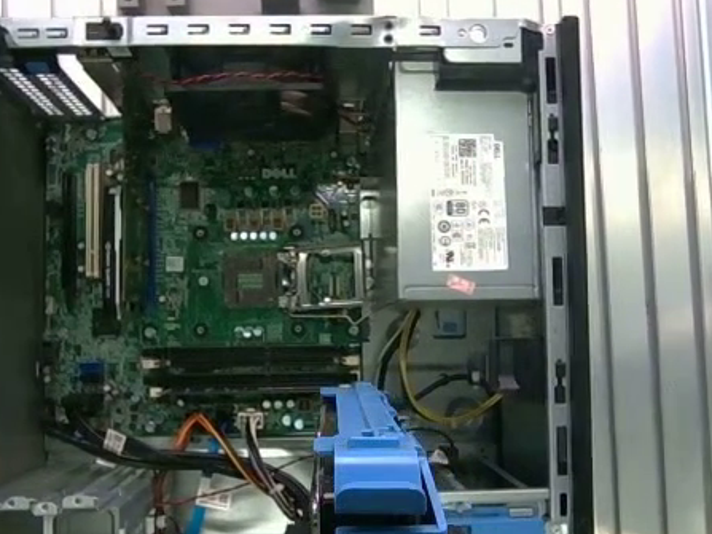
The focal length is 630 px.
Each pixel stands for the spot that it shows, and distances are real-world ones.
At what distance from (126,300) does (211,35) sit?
0.589 feet

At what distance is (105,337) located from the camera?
1.546 feet

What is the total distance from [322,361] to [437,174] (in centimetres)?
18.4

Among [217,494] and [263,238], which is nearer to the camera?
[217,494]

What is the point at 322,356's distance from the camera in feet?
1.571

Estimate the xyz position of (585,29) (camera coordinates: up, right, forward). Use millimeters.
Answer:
(199, 193, 553)

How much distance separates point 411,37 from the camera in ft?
1.169

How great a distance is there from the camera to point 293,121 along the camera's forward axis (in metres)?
0.416

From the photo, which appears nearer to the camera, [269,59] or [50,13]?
[269,59]

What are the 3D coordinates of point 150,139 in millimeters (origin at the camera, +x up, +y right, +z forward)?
(97, -158, 486)

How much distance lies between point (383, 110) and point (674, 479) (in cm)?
38.2

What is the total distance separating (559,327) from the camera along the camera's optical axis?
34.8cm

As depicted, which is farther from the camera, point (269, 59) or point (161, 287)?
point (161, 287)

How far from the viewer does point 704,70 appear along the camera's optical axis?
0.557 m

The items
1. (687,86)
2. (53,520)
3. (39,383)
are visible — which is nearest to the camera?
(53,520)

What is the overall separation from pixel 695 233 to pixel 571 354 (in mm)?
268

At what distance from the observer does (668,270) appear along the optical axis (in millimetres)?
536

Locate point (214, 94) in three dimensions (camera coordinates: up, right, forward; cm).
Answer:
(9.7, -8.0, 36.1)

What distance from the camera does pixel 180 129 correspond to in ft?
1.618

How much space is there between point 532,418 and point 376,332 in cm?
15.3

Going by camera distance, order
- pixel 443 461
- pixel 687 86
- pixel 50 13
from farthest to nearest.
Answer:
pixel 687 86
pixel 50 13
pixel 443 461

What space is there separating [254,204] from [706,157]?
0.381 m

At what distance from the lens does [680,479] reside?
0.517 meters
